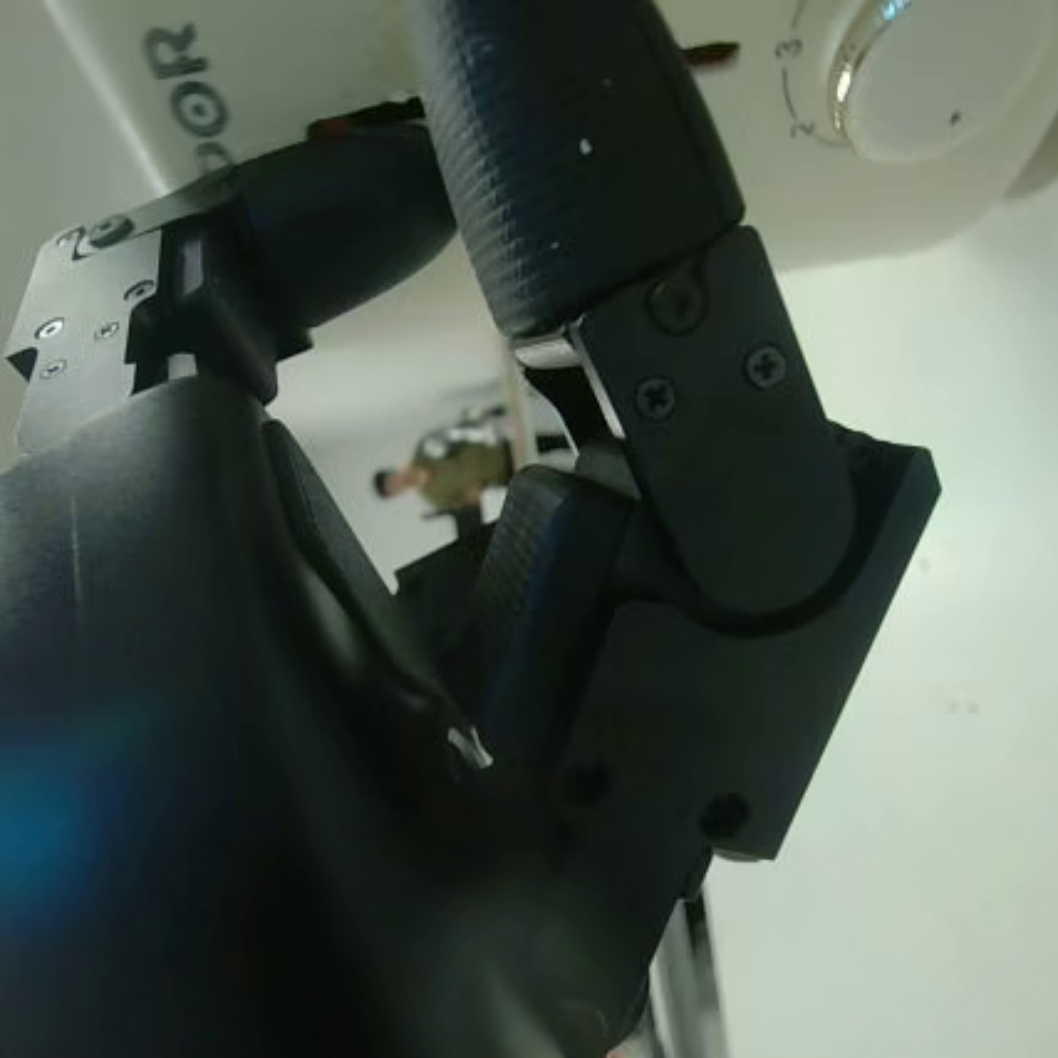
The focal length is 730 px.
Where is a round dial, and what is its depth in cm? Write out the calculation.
Location: (925, 73)
Endpoints: (828, 80), (1027, 80)
Span in the image = 1027 − 828 = 199 px
Physical span ≈ 2.9 cm
Distance from the camera = focal length × physical span ÷ span in the image = 730 × 2.9 ÷ 199 = 10.6 cm
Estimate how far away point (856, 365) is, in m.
0.231
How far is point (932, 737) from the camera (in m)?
0.229
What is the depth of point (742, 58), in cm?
10.9
